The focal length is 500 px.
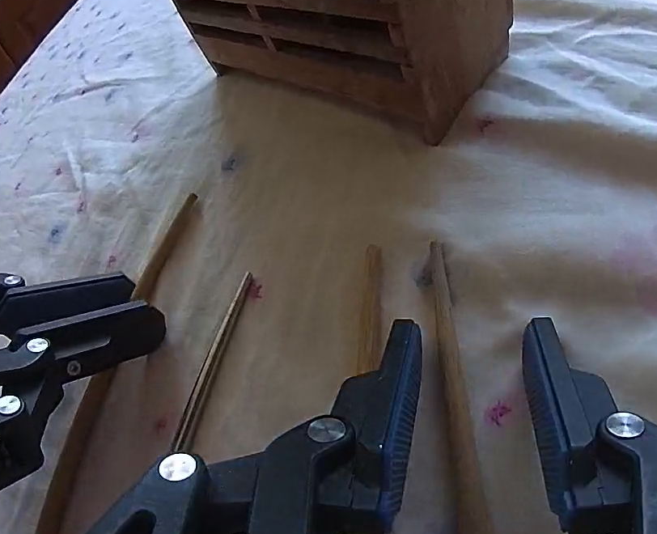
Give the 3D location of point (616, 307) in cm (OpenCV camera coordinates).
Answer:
(7.4, 1.2, 11.5)

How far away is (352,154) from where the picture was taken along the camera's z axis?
177mm

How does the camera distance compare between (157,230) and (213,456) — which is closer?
(213,456)

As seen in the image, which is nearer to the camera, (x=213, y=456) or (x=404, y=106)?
(x=213, y=456)

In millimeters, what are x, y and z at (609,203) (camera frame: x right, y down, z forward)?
(82, -18, 129)

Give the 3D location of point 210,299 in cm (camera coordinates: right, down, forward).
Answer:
(-4.1, 1.2, 16.8)

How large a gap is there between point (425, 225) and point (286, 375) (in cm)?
6.2

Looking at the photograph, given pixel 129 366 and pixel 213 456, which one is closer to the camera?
pixel 213 456

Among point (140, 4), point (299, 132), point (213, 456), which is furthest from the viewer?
point (140, 4)

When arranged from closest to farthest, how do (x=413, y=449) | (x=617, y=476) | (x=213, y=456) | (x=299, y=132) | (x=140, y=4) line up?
(x=617, y=476), (x=413, y=449), (x=213, y=456), (x=299, y=132), (x=140, y=4)

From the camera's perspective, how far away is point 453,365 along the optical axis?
0.125 m

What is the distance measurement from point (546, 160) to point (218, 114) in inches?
5.81

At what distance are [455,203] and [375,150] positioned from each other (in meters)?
0.040

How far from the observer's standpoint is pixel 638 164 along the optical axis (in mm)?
130

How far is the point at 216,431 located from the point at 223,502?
73 mm

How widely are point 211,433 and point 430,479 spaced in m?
0.067

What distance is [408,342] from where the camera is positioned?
0.367 ft

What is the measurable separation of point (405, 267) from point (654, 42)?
0.135 m

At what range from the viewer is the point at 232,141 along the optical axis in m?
0.206

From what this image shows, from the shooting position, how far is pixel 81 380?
0.570 ft

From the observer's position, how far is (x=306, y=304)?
0.502 feet

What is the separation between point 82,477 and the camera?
154mm

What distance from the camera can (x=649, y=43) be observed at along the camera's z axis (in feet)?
0.495
